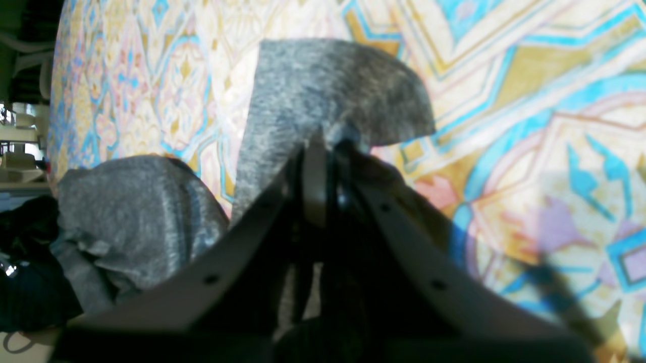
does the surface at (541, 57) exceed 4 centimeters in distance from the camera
Yep

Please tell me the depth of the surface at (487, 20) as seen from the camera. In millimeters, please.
Estimated at 80 millimeters.

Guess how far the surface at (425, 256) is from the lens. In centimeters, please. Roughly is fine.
About 6 centimeters from the camera.

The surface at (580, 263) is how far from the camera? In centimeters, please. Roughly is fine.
The camera is 7 centimeters from the surface at (580, 263).

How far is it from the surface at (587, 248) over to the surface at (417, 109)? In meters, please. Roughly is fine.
Around 0.06 meters, point to point.

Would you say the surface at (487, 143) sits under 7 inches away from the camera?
Yep

